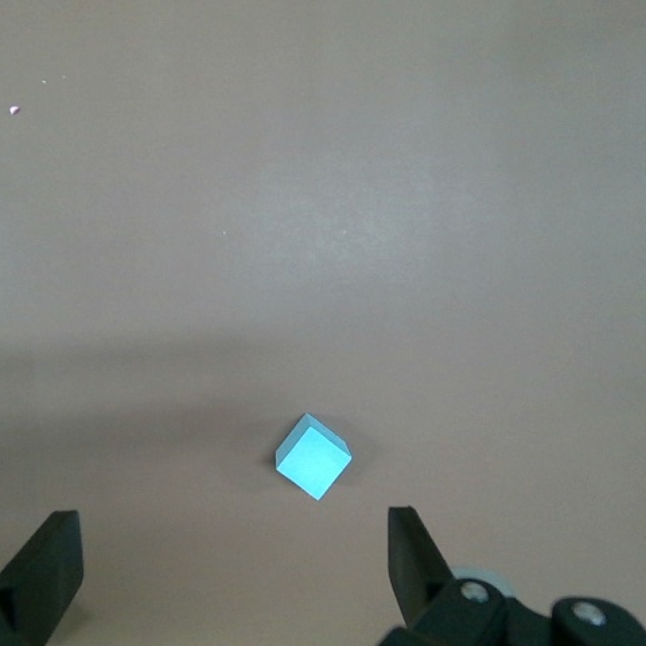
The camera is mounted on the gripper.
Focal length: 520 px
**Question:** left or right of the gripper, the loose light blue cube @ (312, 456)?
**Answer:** Right.

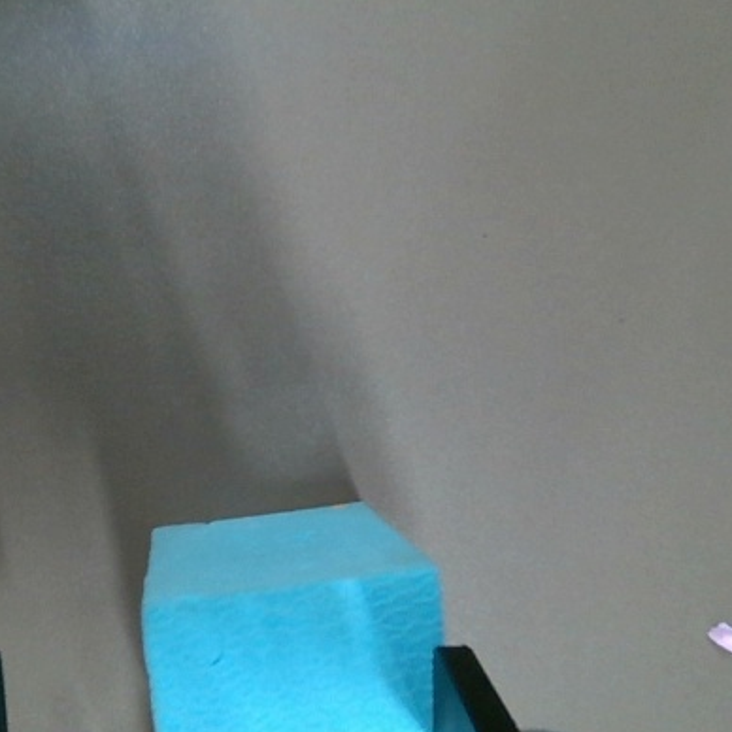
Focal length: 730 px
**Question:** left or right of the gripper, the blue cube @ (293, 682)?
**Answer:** Right.

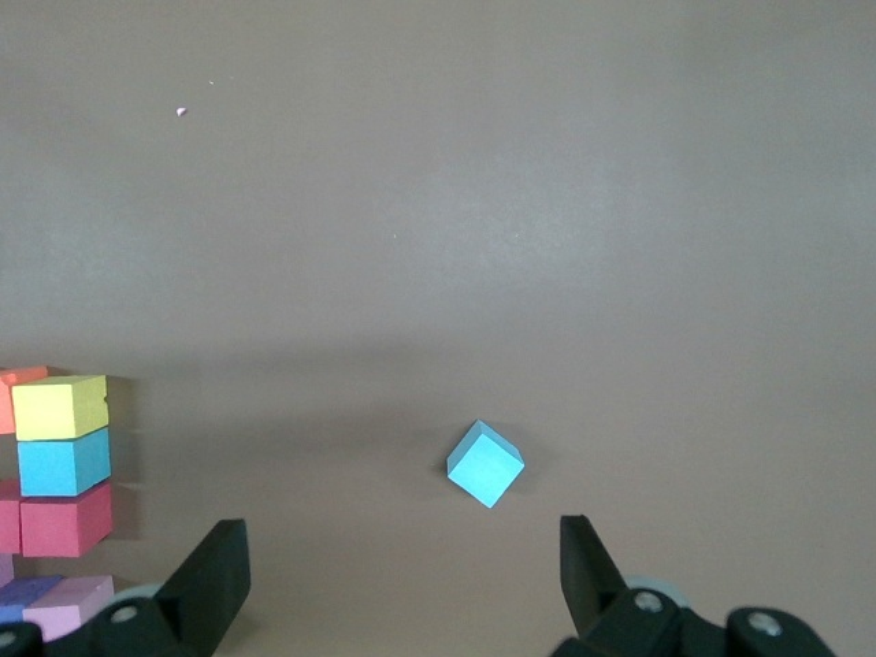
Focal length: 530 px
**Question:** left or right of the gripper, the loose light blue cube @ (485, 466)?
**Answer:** Right.

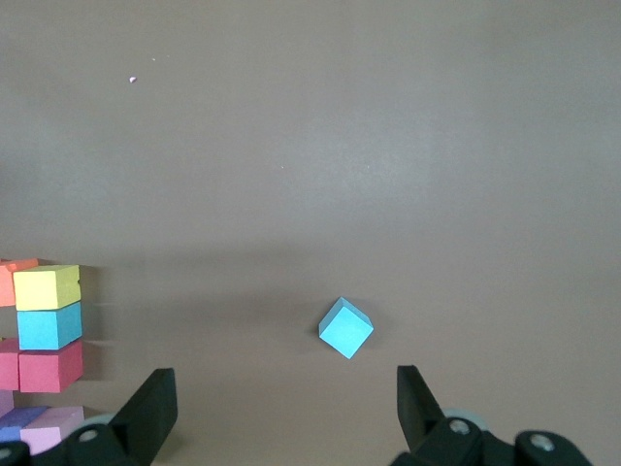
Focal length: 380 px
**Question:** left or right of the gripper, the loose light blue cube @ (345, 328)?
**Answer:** Right.

